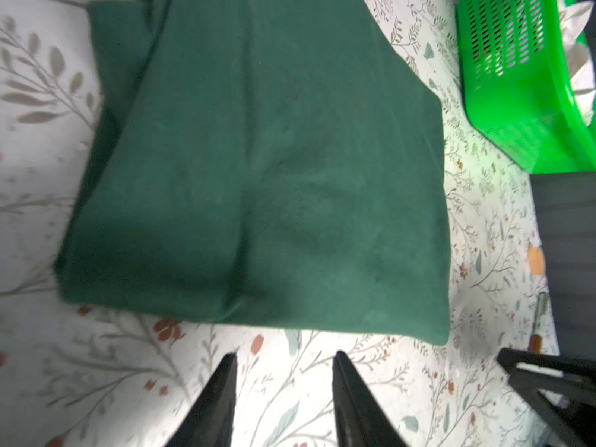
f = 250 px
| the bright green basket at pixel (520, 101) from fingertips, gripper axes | right 28.0 centimeters, up 7.6 centimeters and forward 25.5 centimeters |
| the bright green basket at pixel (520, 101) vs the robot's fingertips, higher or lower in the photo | higher |
